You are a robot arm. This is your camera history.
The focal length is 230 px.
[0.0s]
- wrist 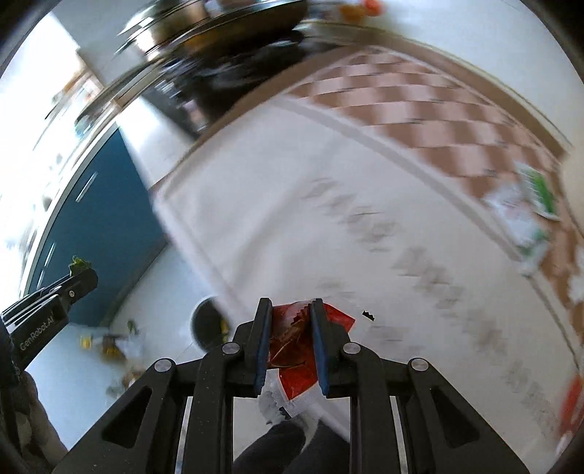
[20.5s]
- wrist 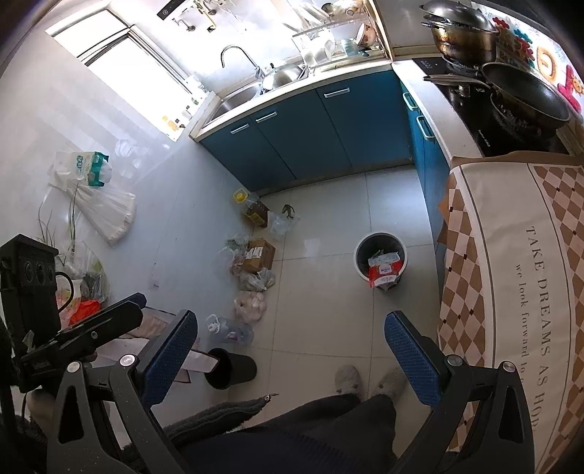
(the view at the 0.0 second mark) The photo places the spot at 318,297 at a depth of 18 centimetres.
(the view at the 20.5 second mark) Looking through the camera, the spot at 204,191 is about 131 centimetres away.
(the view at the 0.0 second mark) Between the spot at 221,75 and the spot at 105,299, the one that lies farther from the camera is the spot at 105,299.
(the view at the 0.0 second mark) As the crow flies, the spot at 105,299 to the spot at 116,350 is 33 centimetres.
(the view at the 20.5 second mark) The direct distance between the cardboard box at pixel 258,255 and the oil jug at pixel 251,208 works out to 36 centimetres.
